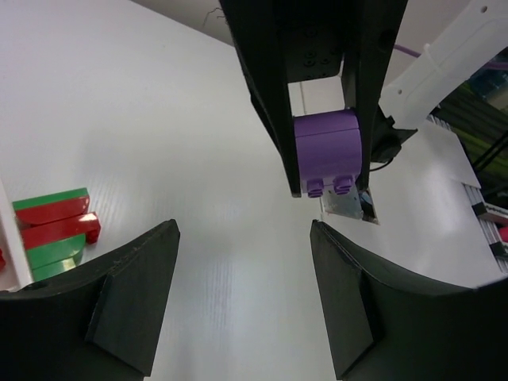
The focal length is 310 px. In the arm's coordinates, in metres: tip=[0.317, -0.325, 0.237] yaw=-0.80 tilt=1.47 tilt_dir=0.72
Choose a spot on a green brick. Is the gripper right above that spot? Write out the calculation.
Green brick: at (24, 204)
Where the gripper would land: (157, 320)
Error right in the image ~ -0.142 m
Error up in the image ~ 0.083 m
Image right, in the arm's axes = (cos(yaw), sin(yaw)) = (cos(-0.80), sin(-0.80)) = (0.697, -0.717)
Image up, in the arm's axes = (-sin(yaw), cos(yaw)) = (0.717, 0.697)
Move = error right * image right + error up * image up = -0.142 * (0.697, -0.717) + 0.083 * (0.717, 0.697) = (-0.039, 0.160) m
Target = tip + move = (0.317, -0.325) + (-0.039, 0.160) = (0.278, -0.165) m
Distance to move = sqrt((-0.039)**2 + 0.160**2) = 0.165 m
Lined up (within 0.02 m)? 0.165 >= 0.02, so no
